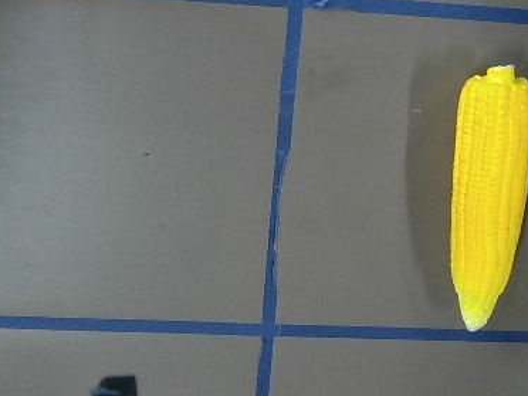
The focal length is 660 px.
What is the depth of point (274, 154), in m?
0.458
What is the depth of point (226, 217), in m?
0.467
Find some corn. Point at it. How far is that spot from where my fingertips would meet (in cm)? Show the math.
Where the fingertips would meet: at (334, 387), depth ≈ 16.0 cm
Corn: at (498, 104), depth ≈ 41.7 cm
Ahead = object depth - fingertip depth = 41.7 - 16.0 = 25.7 cm
Right of the fingertips ≈ 12.4 cm
Down from the fingertips ≈ -8.7 cm
Distance = √(ahead² + right² + down²) = √(25.7² + 12.4² + (-8.7)²) = 29.8 cm
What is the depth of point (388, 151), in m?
0.464
